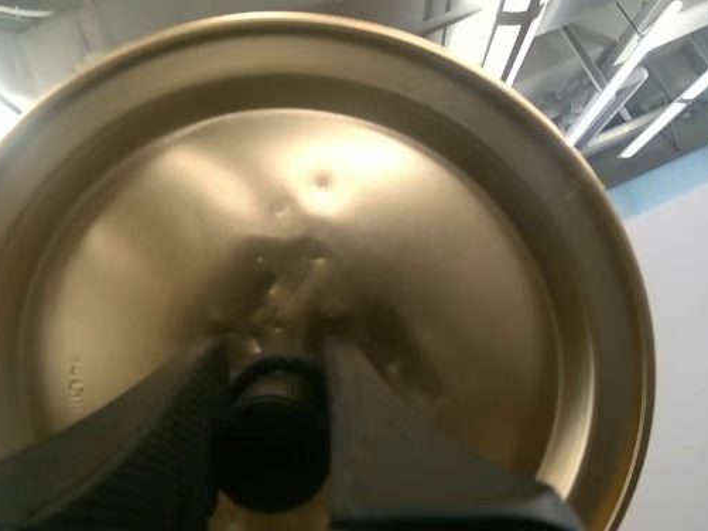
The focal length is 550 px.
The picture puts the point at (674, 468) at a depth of 0.51 meters.
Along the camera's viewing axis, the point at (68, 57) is 2.20 meters out.
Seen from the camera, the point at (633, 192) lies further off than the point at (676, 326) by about 4.83 meters.
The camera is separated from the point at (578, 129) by 4.93 meters.
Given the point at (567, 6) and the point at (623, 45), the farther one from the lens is the point at (623, 45).
